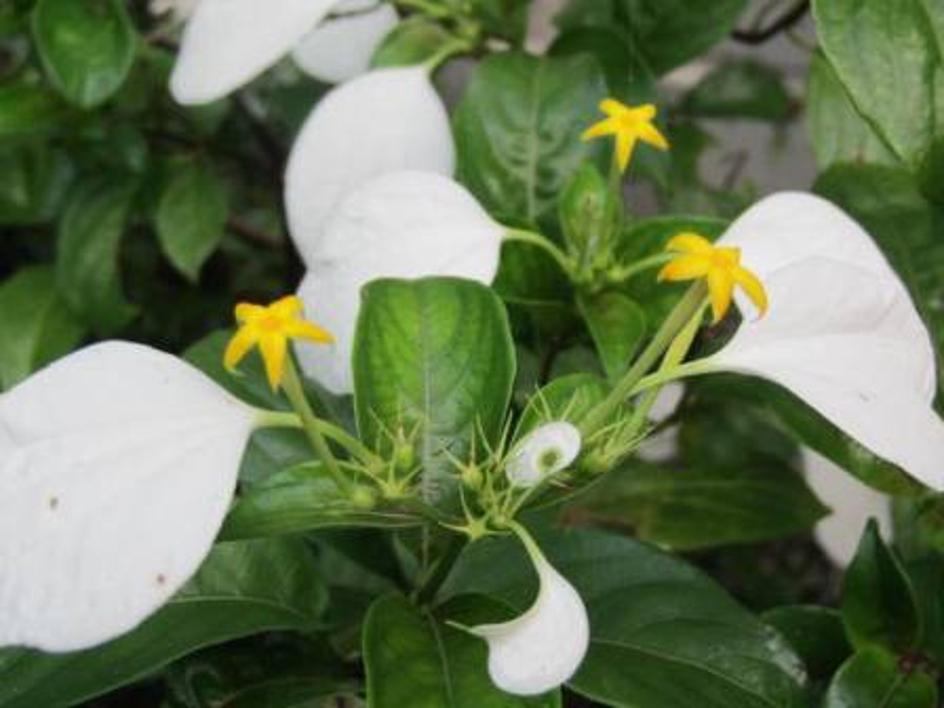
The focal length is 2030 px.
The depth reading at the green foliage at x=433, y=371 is three hundred eleven millimetres.
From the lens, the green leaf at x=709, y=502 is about four hundred thirty-seven millimetres away.
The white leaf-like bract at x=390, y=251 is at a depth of three hundred thirty-four millimetres.
